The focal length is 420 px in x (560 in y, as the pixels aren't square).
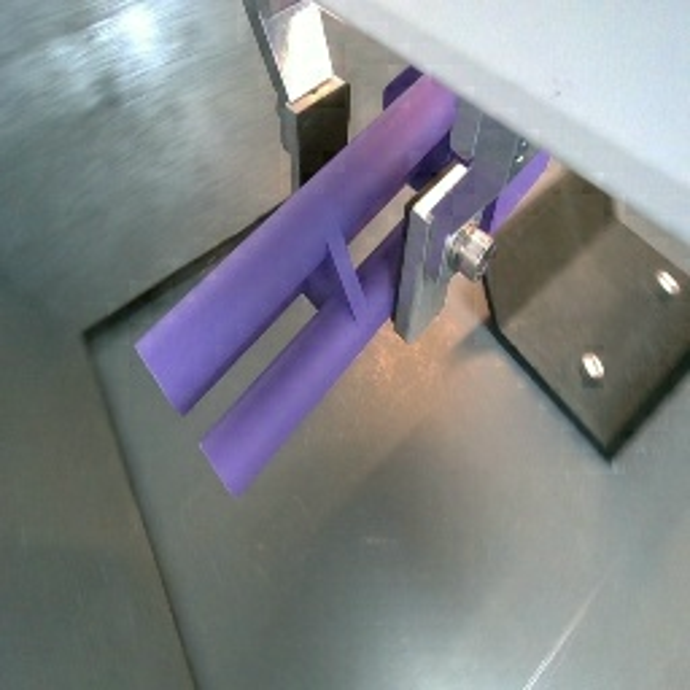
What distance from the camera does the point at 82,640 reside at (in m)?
0.154

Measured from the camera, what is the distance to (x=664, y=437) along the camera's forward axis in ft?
0.728

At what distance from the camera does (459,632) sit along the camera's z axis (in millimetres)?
185

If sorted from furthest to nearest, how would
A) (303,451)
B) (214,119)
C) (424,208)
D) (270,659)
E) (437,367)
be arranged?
(214,119)
(437,367)
(303,451)
(270,659)
(424,208)

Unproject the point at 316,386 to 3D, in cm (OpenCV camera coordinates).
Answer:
(-0.5, 0.8, 11.4)

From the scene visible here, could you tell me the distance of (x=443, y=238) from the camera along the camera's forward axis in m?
0.103

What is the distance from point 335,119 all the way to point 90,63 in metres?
0.198

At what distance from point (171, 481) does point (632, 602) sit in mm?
224

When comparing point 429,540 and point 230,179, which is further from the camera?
point 230,179

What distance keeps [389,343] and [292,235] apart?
0.153m

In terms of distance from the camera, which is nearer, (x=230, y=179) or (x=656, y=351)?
(x=656, y=351)

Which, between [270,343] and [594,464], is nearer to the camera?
[594,464]

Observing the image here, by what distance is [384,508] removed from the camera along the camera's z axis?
0.689 ft

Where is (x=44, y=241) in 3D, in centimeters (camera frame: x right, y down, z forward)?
(-16.9, -4.6, 24.2)

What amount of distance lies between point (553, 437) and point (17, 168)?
31.7 centimetres

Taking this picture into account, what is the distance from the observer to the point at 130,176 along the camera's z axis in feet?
0.848

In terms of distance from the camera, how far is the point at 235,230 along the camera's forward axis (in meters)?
0.285

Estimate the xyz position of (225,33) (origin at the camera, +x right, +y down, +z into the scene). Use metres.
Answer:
(-0.074, -0.156, 0.278)

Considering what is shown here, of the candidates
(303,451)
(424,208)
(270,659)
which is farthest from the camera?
(303,451)

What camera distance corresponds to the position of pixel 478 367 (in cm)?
24.5

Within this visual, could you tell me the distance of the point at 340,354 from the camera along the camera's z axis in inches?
4.62

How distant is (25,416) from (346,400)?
156mm

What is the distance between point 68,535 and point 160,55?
8.49 inches
